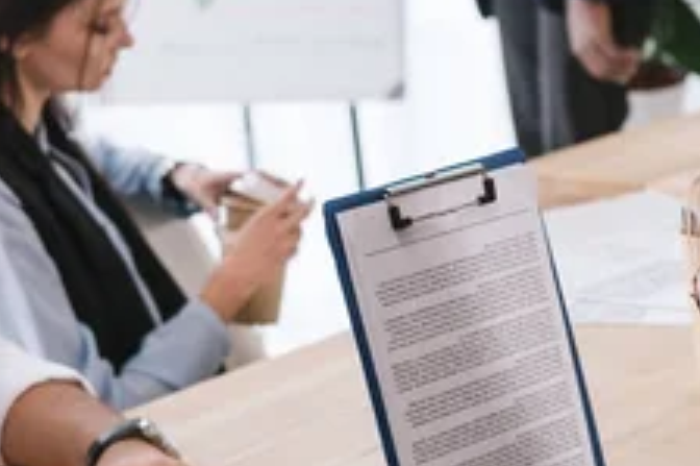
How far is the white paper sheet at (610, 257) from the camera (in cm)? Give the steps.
Edge pixels: (553, 257), (684, 257)
Physical span ≈ 13.1 cm
Span in pixels = 684 − 553 = 131 px
Focal length ≈ 2350 px
Depth = focal length × physical span ÷ span in pixels = 2350 × 13.1 ÷ 131 = 235.0 cm
